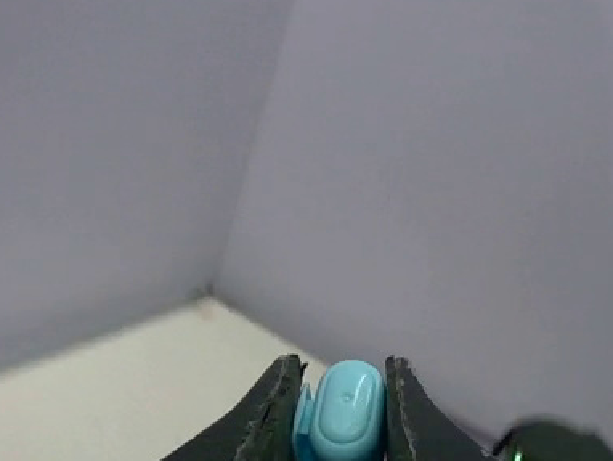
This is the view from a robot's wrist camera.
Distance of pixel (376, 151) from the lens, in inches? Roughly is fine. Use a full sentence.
The camera sees pixel (376, 151) at a depth of 35 inches.
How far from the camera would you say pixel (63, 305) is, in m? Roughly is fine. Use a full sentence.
Pixel (63, 305) has a depth from the camera of 0.81 meters.
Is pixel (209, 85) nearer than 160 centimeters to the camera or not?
yes
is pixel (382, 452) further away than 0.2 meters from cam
no
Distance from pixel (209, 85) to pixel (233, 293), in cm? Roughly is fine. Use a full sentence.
The straight-line distance between pixel (233, 293) and pixel (209, 85) is 36 centimeters.
